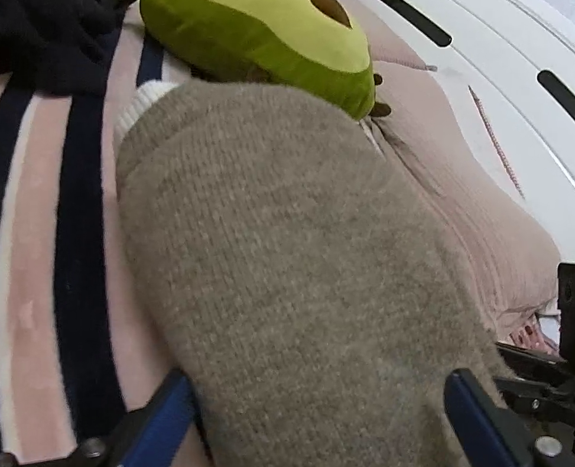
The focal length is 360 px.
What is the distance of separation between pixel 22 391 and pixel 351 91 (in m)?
0.45

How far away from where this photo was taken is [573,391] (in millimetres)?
157

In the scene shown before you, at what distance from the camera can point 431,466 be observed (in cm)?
9.6

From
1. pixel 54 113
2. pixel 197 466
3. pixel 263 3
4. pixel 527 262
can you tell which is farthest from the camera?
pixel 527 262

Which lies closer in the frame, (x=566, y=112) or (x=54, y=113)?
(x=54, y=113)

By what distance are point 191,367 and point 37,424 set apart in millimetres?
91

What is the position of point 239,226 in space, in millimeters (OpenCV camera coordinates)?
(-17, -3, 129)

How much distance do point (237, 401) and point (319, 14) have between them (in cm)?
45.9

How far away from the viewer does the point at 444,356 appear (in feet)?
0.40

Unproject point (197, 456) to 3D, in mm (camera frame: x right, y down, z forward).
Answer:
(-48, 111, 154)

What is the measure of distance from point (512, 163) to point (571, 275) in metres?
0.73

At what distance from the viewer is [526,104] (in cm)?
78.4

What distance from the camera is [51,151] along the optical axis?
0.22 metres

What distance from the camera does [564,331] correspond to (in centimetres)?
21.7

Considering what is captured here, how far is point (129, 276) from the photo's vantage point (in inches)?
7.97

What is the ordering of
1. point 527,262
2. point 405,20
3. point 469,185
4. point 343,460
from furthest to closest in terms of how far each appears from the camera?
1. point 405,20
2. point 469,185
3. point 527,262
4. point 343,460

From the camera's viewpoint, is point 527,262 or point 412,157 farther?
point 412,157

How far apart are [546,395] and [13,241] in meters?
0.32

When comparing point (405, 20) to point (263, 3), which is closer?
point (263, 3)

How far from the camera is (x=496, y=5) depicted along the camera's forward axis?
84.3 cm

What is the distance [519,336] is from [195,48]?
64.0cm

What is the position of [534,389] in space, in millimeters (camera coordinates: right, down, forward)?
(138, 85, 154)

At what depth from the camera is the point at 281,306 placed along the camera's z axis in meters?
0.12
